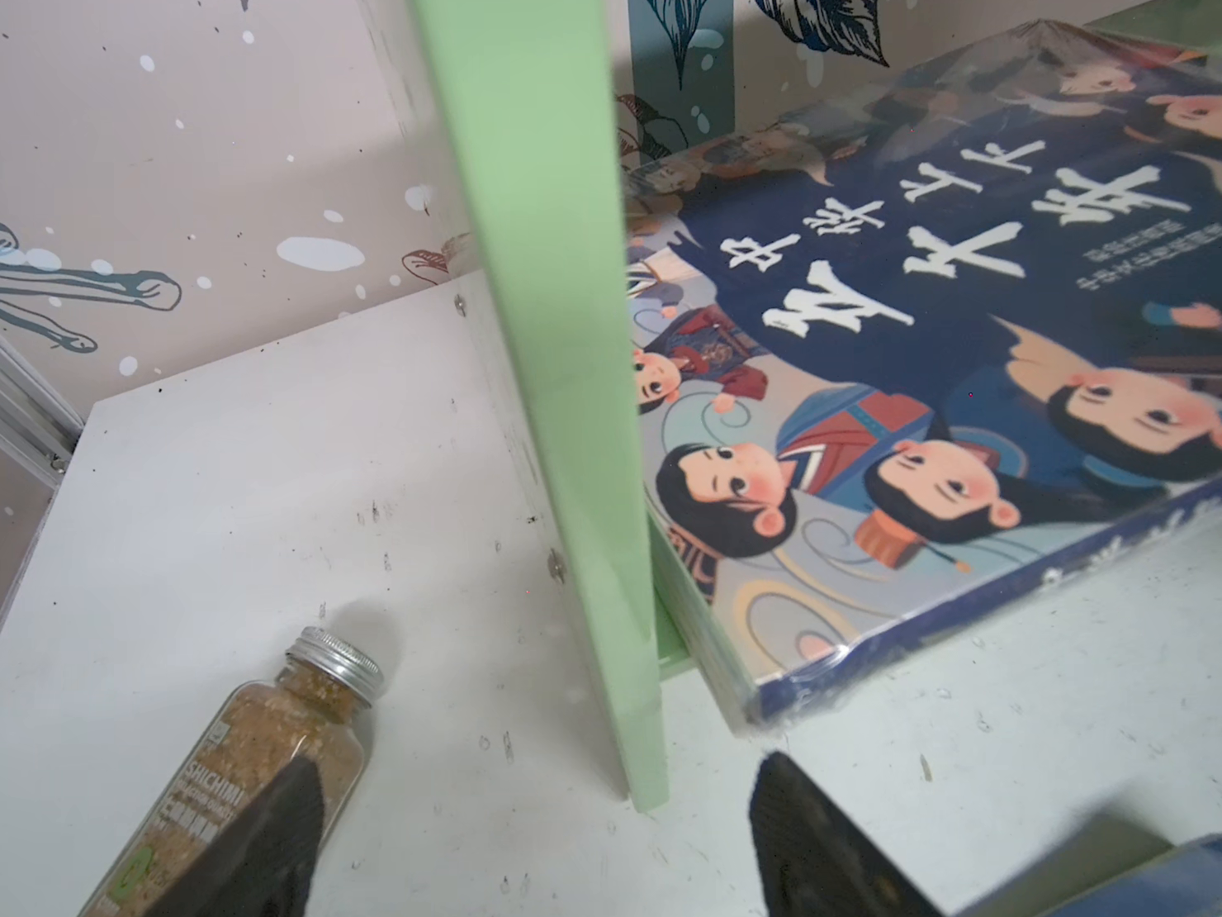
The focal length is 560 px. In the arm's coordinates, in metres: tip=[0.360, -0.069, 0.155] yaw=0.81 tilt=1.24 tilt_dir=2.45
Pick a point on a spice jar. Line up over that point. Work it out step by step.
Spice jar: pixel (286, 718)
Spot straight below the gripper: (608, 911)
Gap right in the image ≈ -0.113 m
Gap up in the image ≈ 0.053 m
Image right, in the arm's axes = (cos(yaw), sin(yaw)) = (cos(0.81), sin(0.81)) = (0.689, 0.724)
Image up, in the arm's axes = (-sin(yaw), cos(yaw)) = (-0.724, 0.689)
Move = gap right × image right + gap up × image up = -0.113 × (0.689, 0.724) + 0.053 × (-0.724, 0.689) = (-0.116, -0.045) m
Target = tip + move = (0.360, -0.069) + (-0.116, -0.045) = (0.244, -0.114) m
Distance to move = √((-0.116)² + (-0.045)²) = 0.124 m
Lined up already (within 0.02 m)? 0.124 ≥ 0.02, so no
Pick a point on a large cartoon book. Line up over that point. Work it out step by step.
Large cartoon book: pixel (979, 292)
Spot straight below the gripper: (608, 911)
Gap right in the image ≈ 0.113 m
Gap up in the image ≈ 0.090 m
Image right, in the arm's axes = (cos(yaw), sin(yaw)) = (cos(0.81), sin(0.81)) = (0.689, 0.724)
Image up, in the arm's axes = (-sin(yaw), cos(yaw)) = (-0.724, 0.689)
Move = gap right × image right + gap up × image up = 0.113 × (0.689, 0.724) + 0.090 × (-0.724, 0.689) = (0.013, 0.144) m
Target = tip + move = (0.360, -0.069) + (0.013, 0.144) = (0.373, 0.075) m
Distance to move = √(0.013² + 0.144²) = 0.145 m
Lined up already (within 0.02 m)? 0.145 ≥ 0.02, so no
